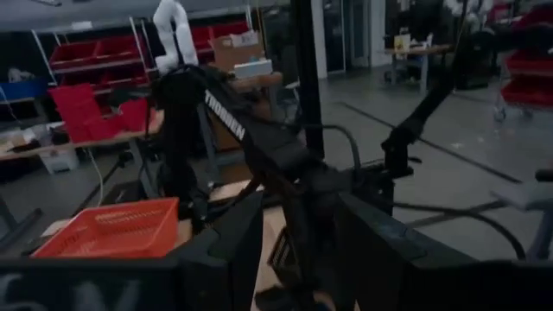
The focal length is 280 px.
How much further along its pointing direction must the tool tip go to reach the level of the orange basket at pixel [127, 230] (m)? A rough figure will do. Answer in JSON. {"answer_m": 0.27}
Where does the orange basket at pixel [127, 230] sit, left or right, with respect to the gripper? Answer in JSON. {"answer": "left"}
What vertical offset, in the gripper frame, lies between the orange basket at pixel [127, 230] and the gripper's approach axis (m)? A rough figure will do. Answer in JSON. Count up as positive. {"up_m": -0.20}
